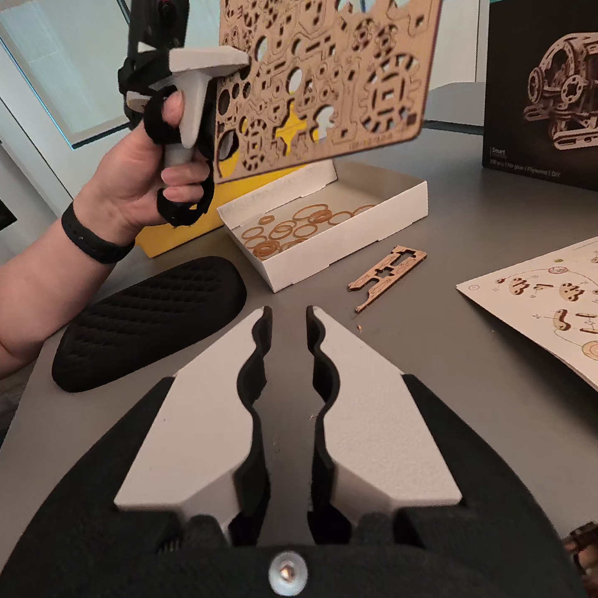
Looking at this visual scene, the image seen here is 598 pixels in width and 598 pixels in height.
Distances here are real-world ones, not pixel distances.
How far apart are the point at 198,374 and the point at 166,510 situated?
0.131 ft

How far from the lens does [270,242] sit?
1.280ft

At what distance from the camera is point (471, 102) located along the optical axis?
57.8 centimetres

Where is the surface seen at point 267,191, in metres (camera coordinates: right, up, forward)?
(-0.040, 0.133, 0.451)

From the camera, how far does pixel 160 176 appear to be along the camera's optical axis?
32.7 centimetres

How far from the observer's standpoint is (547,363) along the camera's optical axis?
179mm

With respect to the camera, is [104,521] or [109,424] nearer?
[104,521]

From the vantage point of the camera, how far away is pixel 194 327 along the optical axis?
279 millimetres

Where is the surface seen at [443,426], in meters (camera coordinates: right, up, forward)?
(0.034, -0.030, 0.076)

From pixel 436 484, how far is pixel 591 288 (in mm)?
201

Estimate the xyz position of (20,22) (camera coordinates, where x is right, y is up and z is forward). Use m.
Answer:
(-1.588, 1.547, 2.103)

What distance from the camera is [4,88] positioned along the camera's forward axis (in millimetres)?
2125

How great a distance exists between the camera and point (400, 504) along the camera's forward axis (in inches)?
2.34

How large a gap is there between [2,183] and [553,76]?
9.383 feet

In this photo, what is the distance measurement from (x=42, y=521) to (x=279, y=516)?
4.76 inches

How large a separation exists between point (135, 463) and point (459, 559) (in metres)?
0.063

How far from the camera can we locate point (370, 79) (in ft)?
0.552

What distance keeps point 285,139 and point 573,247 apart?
335 mm

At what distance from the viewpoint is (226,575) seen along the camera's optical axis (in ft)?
0.148
